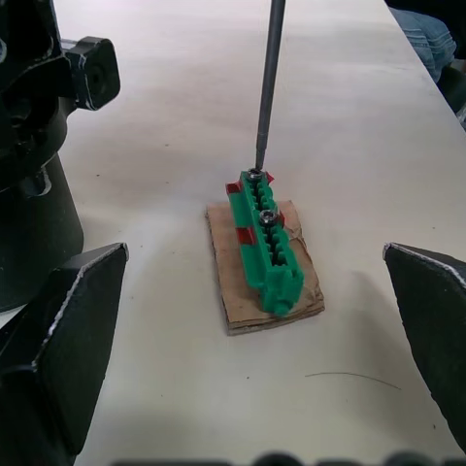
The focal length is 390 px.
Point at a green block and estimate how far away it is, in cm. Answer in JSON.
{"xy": [273, 272], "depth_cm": 9.3}
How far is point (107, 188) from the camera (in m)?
0.142
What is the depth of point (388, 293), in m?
0.110
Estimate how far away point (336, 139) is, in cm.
17.2
